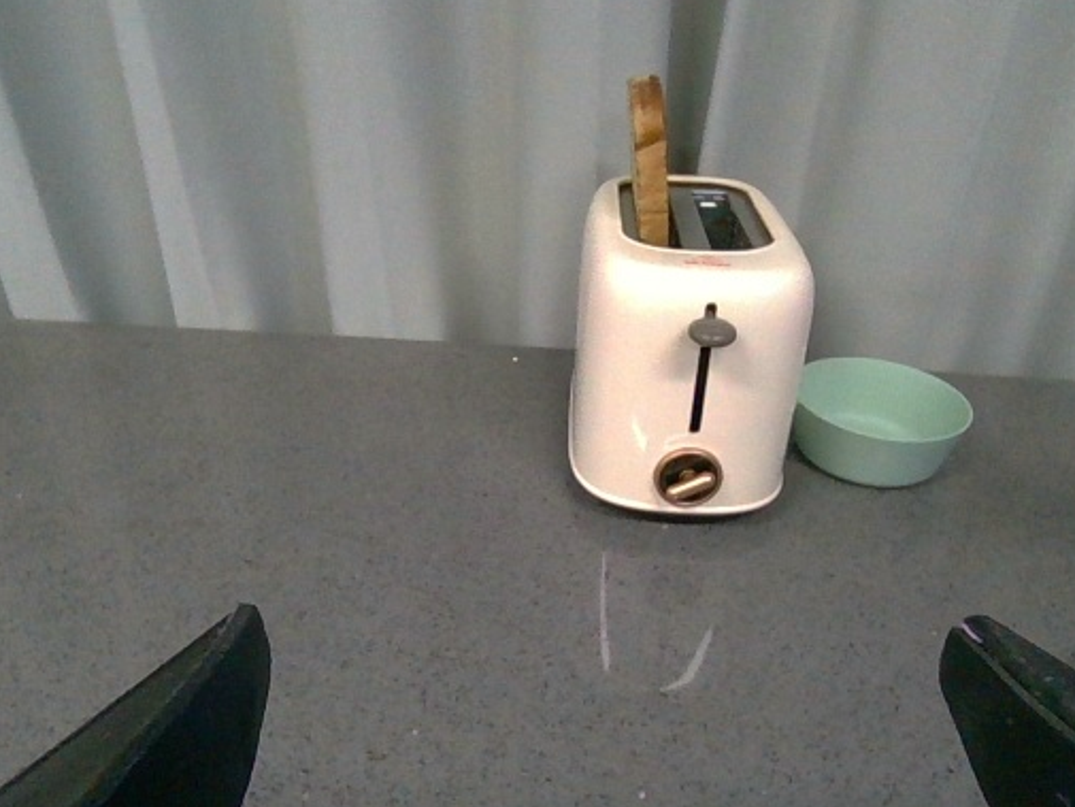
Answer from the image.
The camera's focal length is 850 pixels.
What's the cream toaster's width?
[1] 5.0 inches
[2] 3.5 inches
1
